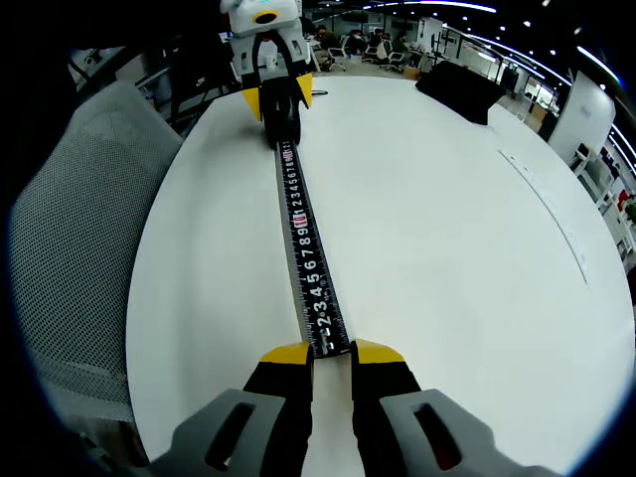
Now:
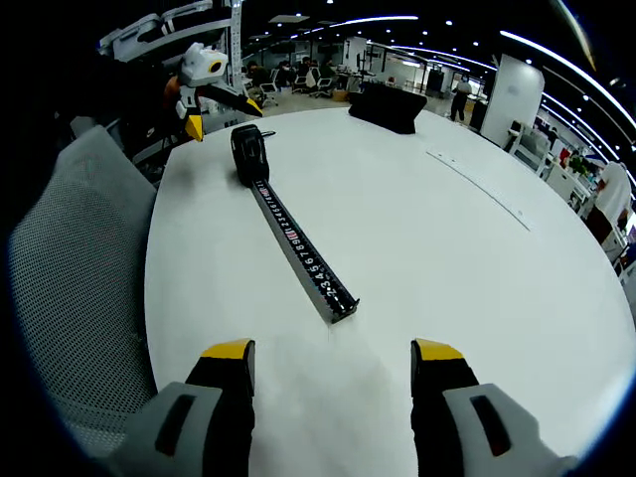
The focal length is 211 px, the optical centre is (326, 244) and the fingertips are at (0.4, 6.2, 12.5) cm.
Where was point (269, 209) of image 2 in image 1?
[284, 178]
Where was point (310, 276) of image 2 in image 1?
[301, 279]
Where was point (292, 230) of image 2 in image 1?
[304, 212]
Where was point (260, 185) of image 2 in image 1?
[286, 146]
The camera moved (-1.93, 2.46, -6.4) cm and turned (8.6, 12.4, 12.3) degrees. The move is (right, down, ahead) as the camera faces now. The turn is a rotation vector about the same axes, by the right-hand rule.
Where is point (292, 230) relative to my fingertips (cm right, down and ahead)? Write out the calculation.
In image 1: (304, 212)
Lens distortion: small
Corrected for the turn = (304, 212) rotated by (-8.6, -12.4, -12.3) degrees = (253, 254)
Parallax in x = 253 − 292 = -39 px
Pixels from centre = 253 − 326 = -73 px
Depth = (focal length × move right − pixels from centre × move ahead) ÷ parallax = (211 × (-1.93) − (-73) × (-6.4)) ÷ (-39) = (-407.23 − 467.2) ÷ (-39) = -874.43 ÷ (-39) = 22.4 cm
Right of the camera = (x − centre x) × depth ÷ focal length = (292 − 326) × 22.4 ÷ 211 = -3.6 cm
Down from the camera = (y − centre y) × depth ÷ focal length = (230 − 244) × 22.4 ÷ 211 = -1.5 cm
From the fingertips = (right, down, depth) − fingertips = (-3.6, -1.5, 22.4) − (0.4, 6.2, 12.5) = (-4.0, -7.7, 9.9) cm
Between the fingers? no
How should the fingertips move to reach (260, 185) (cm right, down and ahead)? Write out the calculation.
In image 1: (286, 146)
Lens distortion: small
Corrected for the turn = (286, 146) rotated by (-8.6, -12.4, -12.3) degrees = (222, 192)
Parallax in x = 222 − 260 = -38 px
Pixels from centre = 222 − 326 = -104 px
Depth = (focal length × move right − pixels from centre × move ahead) ÷ parallax = (211 × (-1.93) − (-104) × (-6.4)) ÷ (-38) = (-407.23 − 665.6) ÷ (-38) = -1072.83 ÷ (-38) = 28.2 cm
Right of the camera ≈ -9.3 cm
Down from the camera ≈ -8.3 cm
From the fingertips = (right, down, depth) − fingertips = (-9.3, -8.3, 28.2) − (0.4, 6.2, 12.5) = (-9.7, -14.5, 15.7) cm
Between the fingers? no
